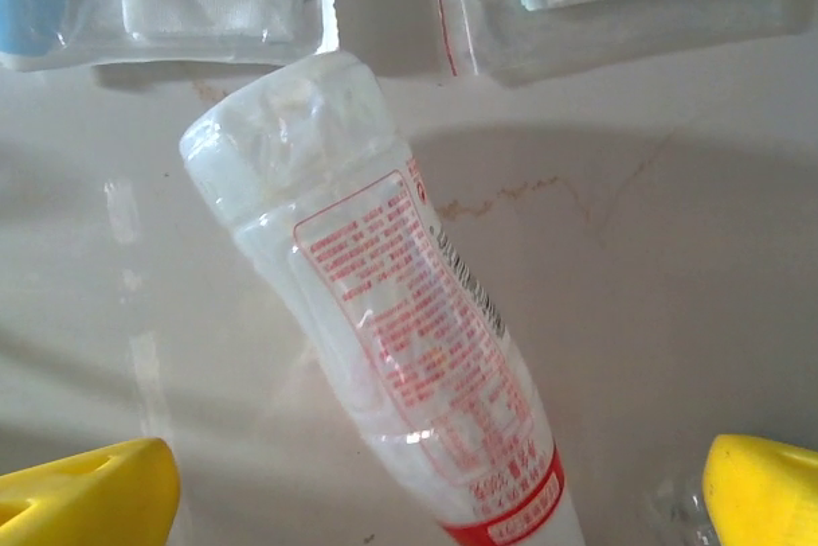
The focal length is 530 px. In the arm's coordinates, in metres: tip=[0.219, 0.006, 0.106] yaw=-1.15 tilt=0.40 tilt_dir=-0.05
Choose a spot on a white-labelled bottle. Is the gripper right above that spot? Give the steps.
White-labelled bottle: at (300, 162)
Going straight down, the gripper lands at: (410, 396)
Error right in the image ≈ -0.024 m
Error up in the image ≈ 0.057 m
Image right, in the arm's axes = (cos(yaw), sin(yaw)) = (cos(-1.15), sin(-1.15)) = (0.408, -0.913)
Image up, in the arm's axes = (-sin(yaw), cos(yaw)) = (0.913, 0.408)
Move = error right × image right + error up × image up = -0.024 × (0.408, -0.913) + 0.057 × (0.913, 0.408) = (0.042, 0.045) m
Target = tip + move = (0.219, 0.006) + (0.042, 0.045) = (0.261, 0.051) m
Length of the move = √(0.042² + 0.045²) = 0.062 m
Lined up (within 0.02 m)? 0.062 ≥ 0.02, so no
